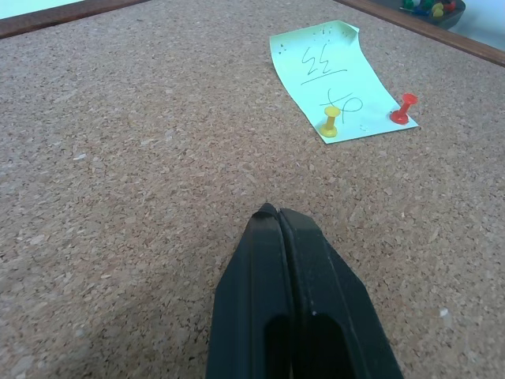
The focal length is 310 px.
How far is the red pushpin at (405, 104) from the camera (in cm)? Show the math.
True size ≈ 1.5 cm
Opposite edges: (397, 122), (411, 94)
Size in pixels = √((411 − 397)² + (122 − 94)²) = 31 px
Depth = focal length × true size ÷ size in pixels = 310 × 1.5 ÷ 31 = 15.0 cm
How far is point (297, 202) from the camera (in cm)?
11.2
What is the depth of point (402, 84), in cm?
17.0
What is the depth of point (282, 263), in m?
0.069
